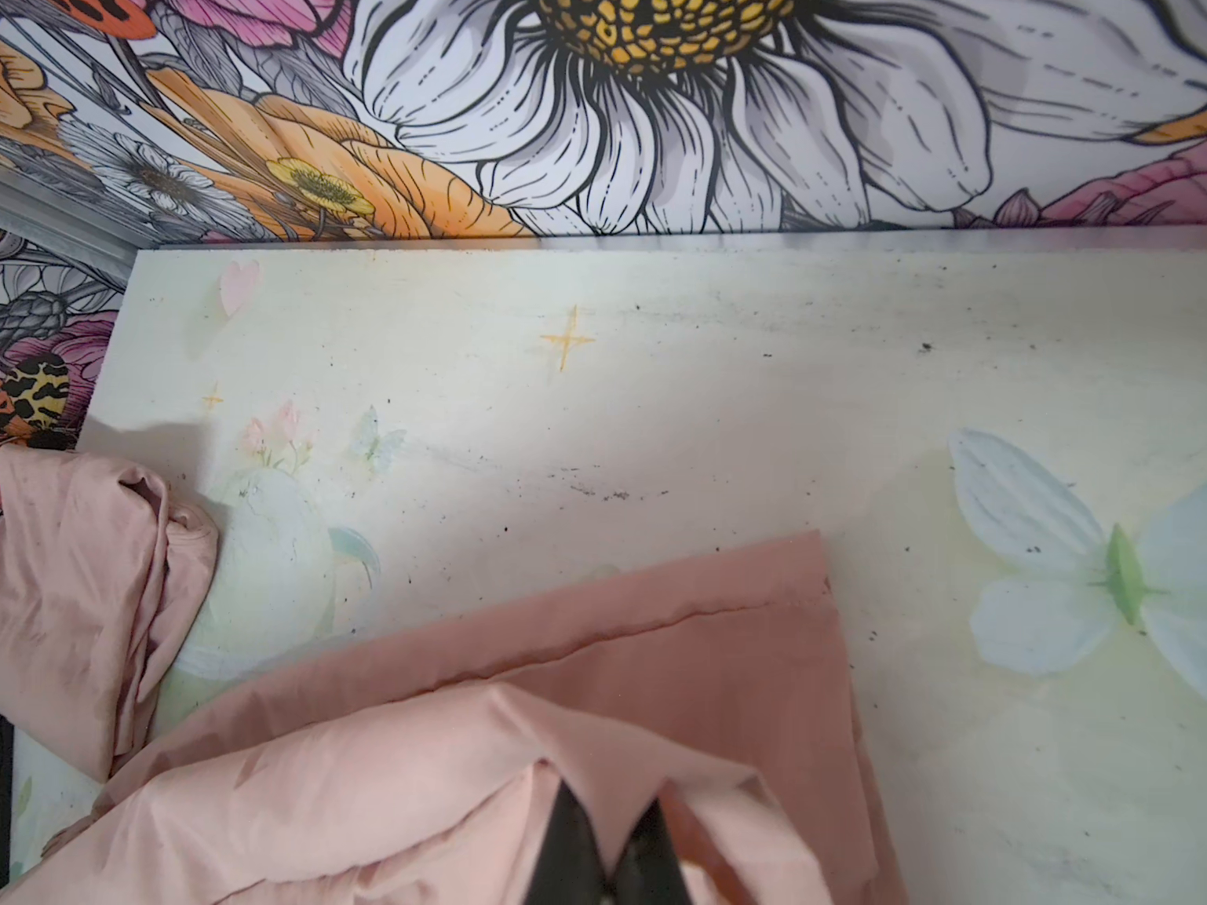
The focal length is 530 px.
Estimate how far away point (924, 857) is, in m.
0.192
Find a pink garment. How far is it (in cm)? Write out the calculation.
Location: (98, 563)
Endpoints: (49, 749), (117, 459)
Span in the image = √((117 - 49)² + (749 - 459)²) = 298 px
Actual span ≈ 20.7 cm
Distance from the camera = focal length × actual span / span in the image = 530 × 20.7 / 298 = 36.8 cm
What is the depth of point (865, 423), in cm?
22.5
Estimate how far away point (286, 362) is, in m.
0.398
